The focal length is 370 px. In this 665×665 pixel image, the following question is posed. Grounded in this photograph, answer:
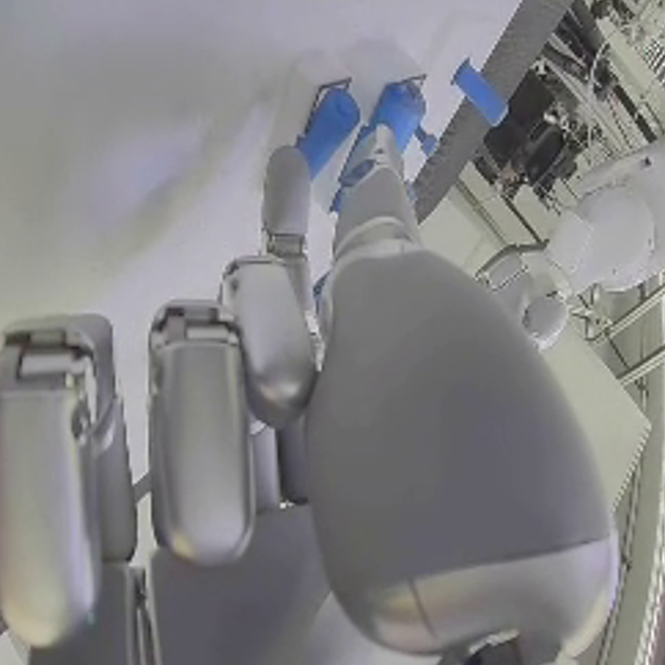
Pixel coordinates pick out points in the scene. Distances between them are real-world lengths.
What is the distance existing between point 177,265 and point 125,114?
2.76 inches

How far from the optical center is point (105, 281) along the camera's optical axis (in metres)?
0.113

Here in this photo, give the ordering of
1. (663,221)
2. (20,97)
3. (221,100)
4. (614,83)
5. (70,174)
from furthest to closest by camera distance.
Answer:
(614,83), (663,221), (221,100), (70,174), (20,97)

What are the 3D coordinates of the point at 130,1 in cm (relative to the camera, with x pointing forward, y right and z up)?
(5.8, -4.3, 5.5)

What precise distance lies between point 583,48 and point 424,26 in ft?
2.382

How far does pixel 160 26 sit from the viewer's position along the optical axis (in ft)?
0.224

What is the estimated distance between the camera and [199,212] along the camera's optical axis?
5.19 inches

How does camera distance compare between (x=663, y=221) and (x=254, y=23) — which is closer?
(x=254, y=23)

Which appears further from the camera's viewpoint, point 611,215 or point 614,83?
point 614,83

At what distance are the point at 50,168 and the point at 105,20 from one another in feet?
0.103

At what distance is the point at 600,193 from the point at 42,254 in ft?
1.470

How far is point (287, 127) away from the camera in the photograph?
0.429ft

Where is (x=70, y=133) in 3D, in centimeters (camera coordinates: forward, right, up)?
(6.8, -6.2, 3.5)

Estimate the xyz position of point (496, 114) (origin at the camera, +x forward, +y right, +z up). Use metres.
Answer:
(0.223, 0.114, 0.120)

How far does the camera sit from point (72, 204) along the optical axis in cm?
8.2

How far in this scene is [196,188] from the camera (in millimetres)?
120

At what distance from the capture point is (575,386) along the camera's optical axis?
3.663 ft

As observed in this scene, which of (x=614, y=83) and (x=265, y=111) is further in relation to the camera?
(x=614, y=83)

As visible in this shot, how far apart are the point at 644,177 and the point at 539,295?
16.0cm

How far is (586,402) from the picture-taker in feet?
3.634

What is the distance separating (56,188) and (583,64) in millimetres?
883

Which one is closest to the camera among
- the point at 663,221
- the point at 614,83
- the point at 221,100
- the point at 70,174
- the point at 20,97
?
the point at 20,97

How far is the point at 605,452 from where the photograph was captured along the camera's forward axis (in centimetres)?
108.1
